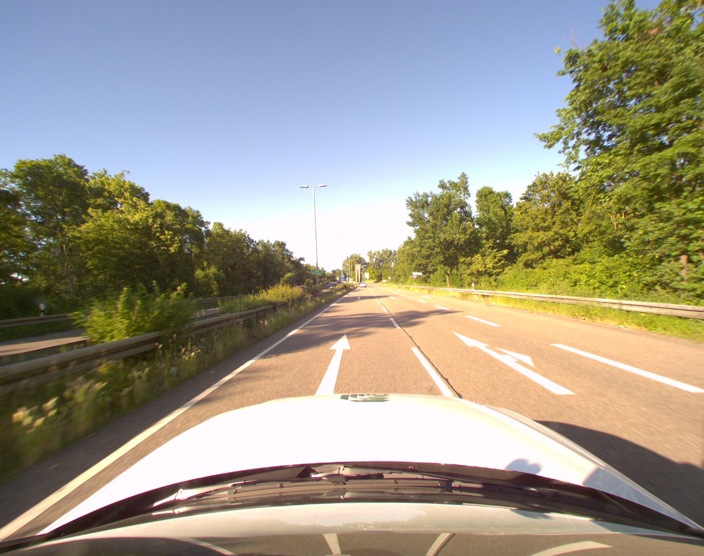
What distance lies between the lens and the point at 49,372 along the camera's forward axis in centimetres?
361

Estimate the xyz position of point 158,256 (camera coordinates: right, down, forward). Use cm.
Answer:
(-1582, -170, 2471)

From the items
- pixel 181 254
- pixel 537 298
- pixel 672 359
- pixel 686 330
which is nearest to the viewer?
pixel 672 359

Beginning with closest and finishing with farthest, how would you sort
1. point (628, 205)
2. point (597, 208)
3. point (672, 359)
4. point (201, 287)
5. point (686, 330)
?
1. point (672, 359)
2. point (686, 330)
3. point (628, 205)
4. point (597, 208)
5. point (201, 287)

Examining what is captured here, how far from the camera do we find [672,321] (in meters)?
7.52

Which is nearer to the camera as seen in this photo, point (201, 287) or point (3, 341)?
point (3, 341)

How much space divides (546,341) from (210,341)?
7.91 meters

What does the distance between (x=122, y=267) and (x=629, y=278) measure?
31.1 meters

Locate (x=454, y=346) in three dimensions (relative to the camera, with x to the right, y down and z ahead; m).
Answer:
(2.40, 1.59, 6.86)

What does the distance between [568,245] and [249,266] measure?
39.9 meters

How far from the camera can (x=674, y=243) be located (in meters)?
8.52

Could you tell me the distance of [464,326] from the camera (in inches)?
384

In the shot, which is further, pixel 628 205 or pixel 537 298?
pixel 537 298

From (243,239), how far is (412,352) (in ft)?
153

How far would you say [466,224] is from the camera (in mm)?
29926

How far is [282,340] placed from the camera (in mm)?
8066

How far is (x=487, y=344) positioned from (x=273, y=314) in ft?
23.2

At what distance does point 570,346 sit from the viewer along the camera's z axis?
258 inches

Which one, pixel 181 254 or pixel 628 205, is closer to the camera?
pixel 628 205

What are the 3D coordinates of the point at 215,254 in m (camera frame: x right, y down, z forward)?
(-18.94, -3.25, 41.89)

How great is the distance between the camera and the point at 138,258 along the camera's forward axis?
24482 mm

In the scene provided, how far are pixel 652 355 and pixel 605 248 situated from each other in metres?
13.0

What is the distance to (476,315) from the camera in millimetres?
12637
